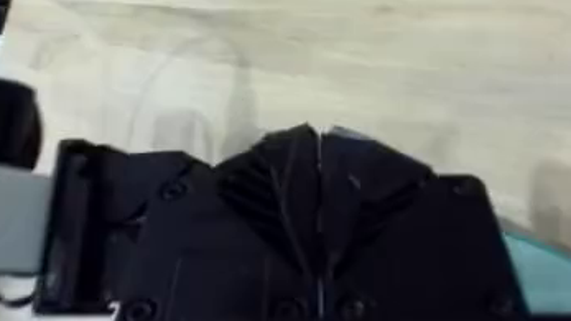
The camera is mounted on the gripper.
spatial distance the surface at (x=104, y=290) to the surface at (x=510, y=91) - 26 cm
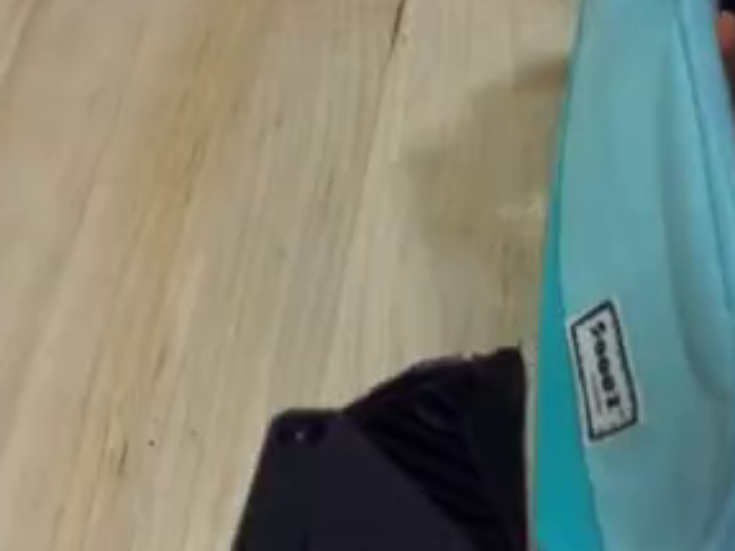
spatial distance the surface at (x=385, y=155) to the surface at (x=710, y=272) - 15 cm
